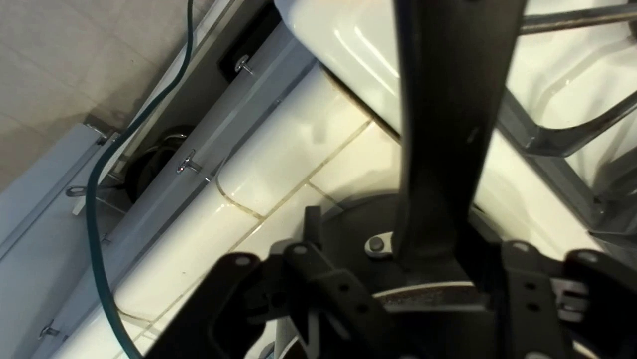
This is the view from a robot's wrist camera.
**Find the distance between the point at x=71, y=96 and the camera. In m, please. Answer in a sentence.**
Measured from the camera, the point at x=71, y=96 is 1.148 m away.

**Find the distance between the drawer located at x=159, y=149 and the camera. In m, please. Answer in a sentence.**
Measured from the camera, the drawer located at x=159, y=149 is 0.886 m away.

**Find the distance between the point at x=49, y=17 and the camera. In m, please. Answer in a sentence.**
Measured from the camera, the point at x=49, y=17 is 1.020 m away.

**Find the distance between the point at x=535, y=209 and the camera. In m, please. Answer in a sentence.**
Measured from the camera, the point at x=535, y=209 is 0.269 m away.

